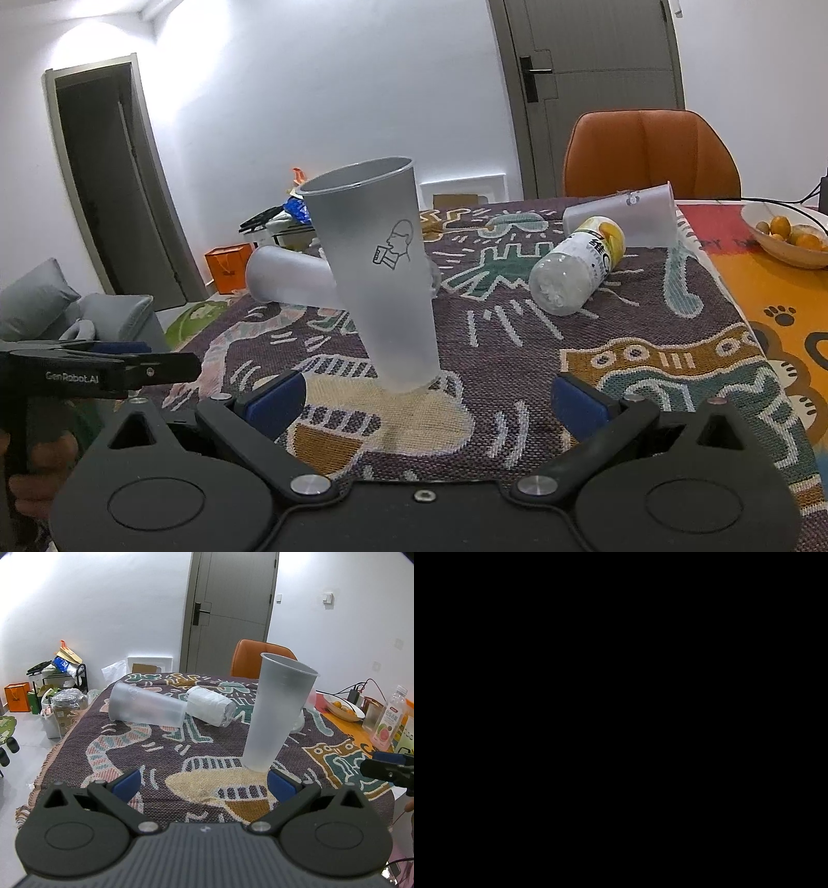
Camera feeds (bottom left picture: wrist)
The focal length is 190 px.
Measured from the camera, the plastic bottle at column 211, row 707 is 0.396 m away.
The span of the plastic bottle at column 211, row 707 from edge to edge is 0.068 m.
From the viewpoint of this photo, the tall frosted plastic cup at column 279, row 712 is 0.246 m away.
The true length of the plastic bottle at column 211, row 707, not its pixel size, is 0.110 m.
